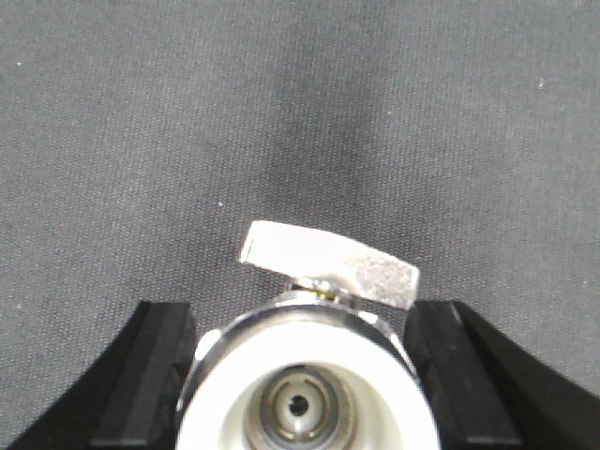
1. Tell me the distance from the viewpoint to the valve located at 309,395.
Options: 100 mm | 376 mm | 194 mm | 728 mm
100 mm
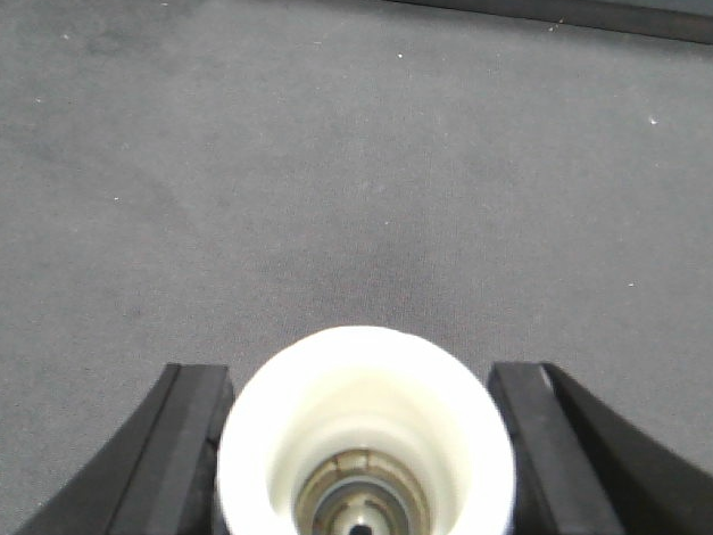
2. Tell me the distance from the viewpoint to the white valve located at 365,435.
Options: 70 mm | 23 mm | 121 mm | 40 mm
121 mm
